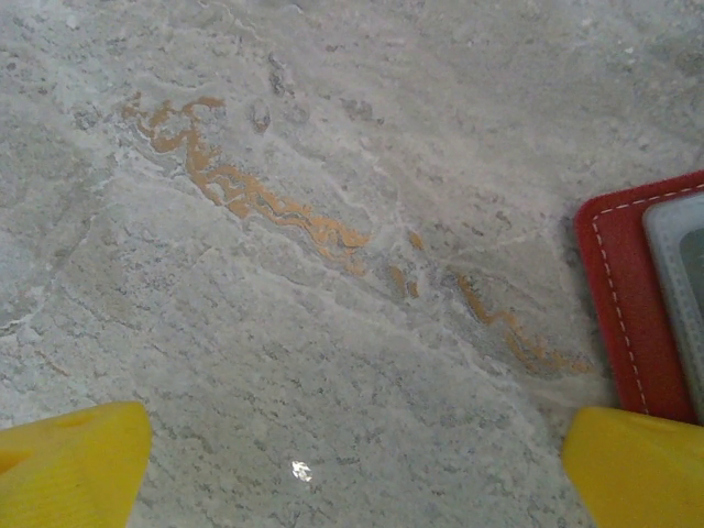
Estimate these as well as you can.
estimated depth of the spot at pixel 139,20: 10.9 centimetres.
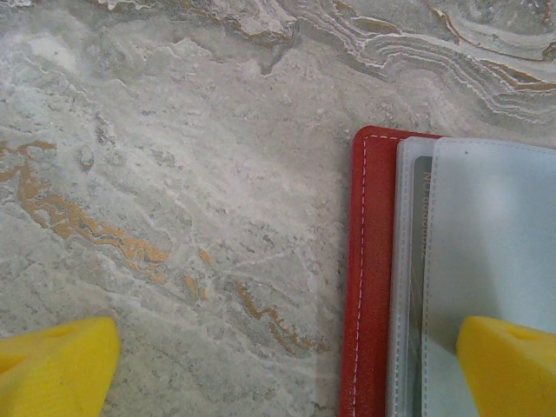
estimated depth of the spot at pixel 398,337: 9.8 centimetres.
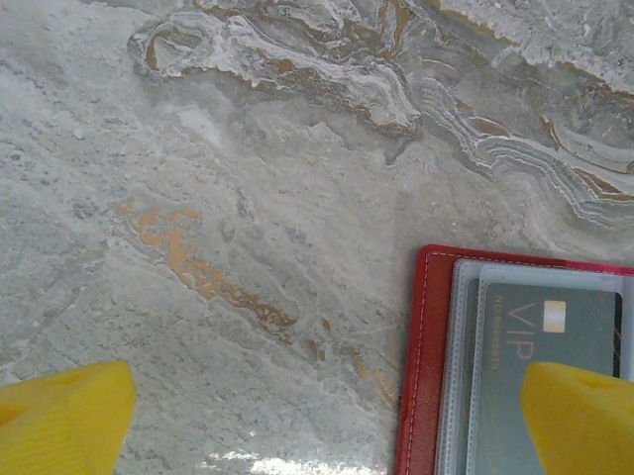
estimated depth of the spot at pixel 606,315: 14.3 centimetres.
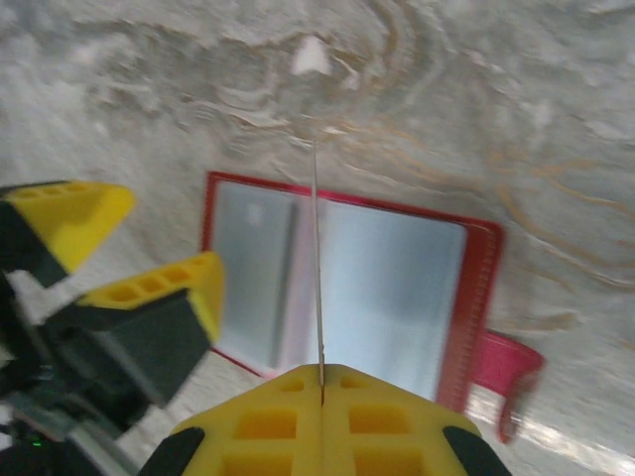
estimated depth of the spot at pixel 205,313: 16.6 centimetres.
